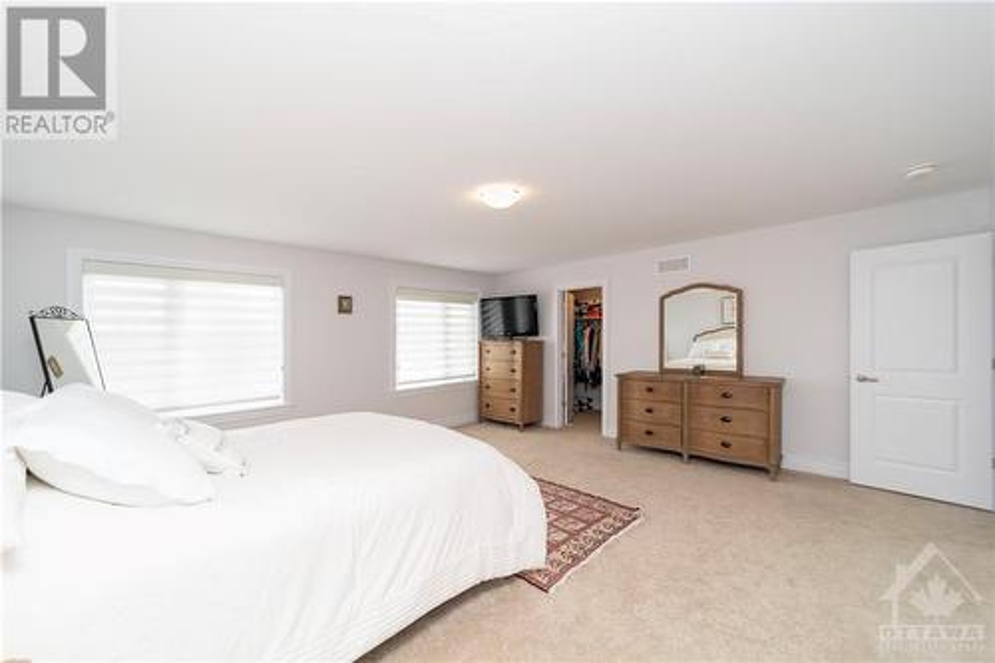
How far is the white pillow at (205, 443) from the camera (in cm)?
161.5
